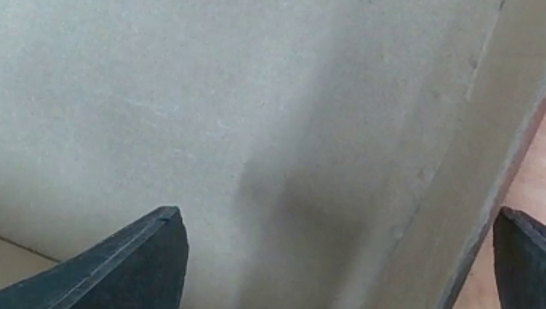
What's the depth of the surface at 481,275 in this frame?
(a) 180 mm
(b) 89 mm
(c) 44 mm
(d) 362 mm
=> a
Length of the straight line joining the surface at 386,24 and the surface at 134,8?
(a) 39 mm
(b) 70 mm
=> b
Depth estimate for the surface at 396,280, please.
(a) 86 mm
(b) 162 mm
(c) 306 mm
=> b
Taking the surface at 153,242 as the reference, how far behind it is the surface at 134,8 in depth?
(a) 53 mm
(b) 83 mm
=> a
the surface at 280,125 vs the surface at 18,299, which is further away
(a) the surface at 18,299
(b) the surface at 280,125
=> b
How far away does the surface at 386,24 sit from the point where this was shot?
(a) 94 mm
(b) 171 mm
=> b
